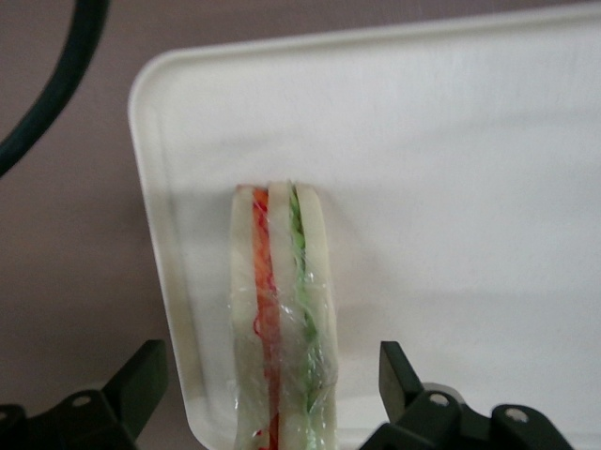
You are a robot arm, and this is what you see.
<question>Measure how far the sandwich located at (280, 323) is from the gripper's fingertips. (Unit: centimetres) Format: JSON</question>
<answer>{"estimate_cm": 1.0}</answer>
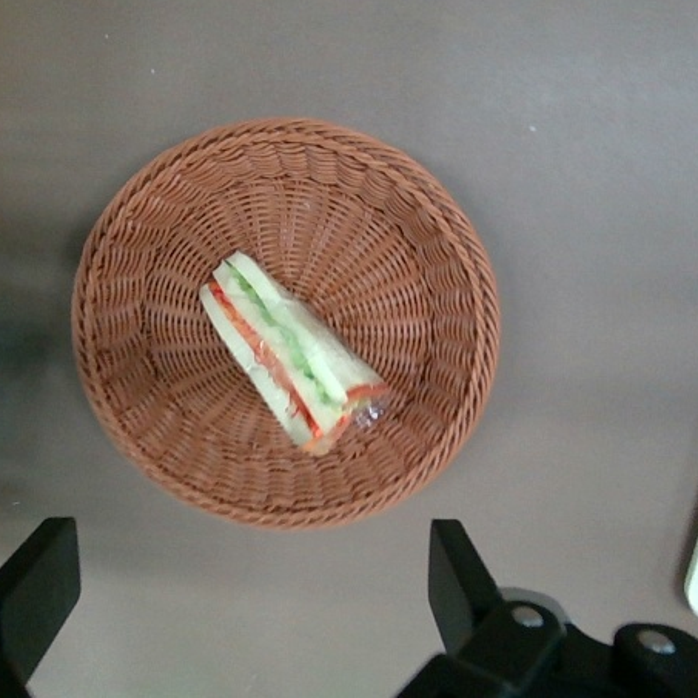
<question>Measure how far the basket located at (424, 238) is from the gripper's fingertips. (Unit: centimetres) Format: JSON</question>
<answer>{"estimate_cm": 28.5}</answer>
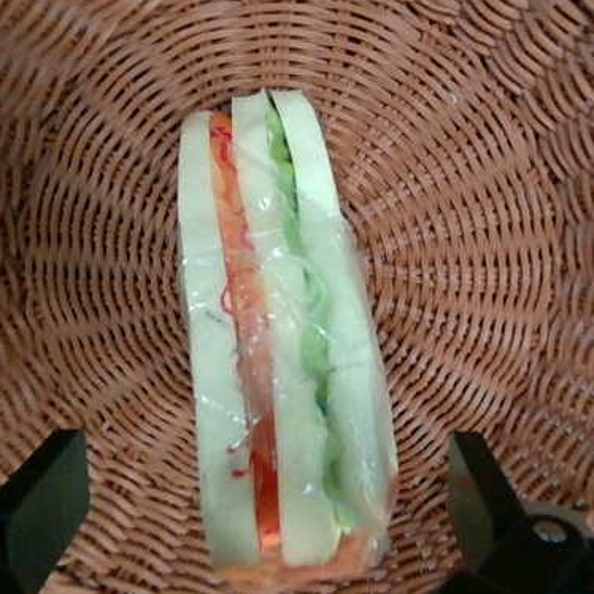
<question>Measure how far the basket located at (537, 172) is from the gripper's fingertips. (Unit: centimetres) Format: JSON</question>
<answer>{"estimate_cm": 14.4}</answer>
